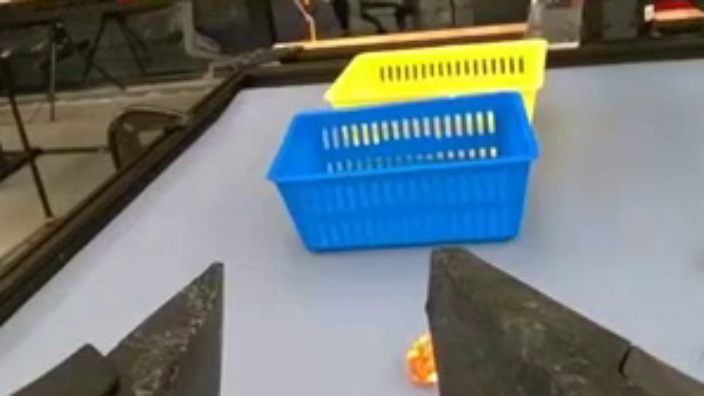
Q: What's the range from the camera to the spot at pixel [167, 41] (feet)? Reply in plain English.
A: It's about 12.6 ft away.
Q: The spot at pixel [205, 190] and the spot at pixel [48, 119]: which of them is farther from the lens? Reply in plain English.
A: The spot at pixel [48, 119] is the more distant one.
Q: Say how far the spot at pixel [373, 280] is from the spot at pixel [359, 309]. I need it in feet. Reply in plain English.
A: Somewhere around 0.1 ft.
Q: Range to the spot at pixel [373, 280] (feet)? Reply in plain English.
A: Around 1.4 ft.
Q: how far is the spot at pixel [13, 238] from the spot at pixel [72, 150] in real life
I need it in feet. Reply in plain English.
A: About 2.6 ft.
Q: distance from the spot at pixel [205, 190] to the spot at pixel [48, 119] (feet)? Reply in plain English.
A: Estimated: 11.1 ft.
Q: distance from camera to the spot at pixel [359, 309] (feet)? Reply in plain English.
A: Depth: 1.4 ft.
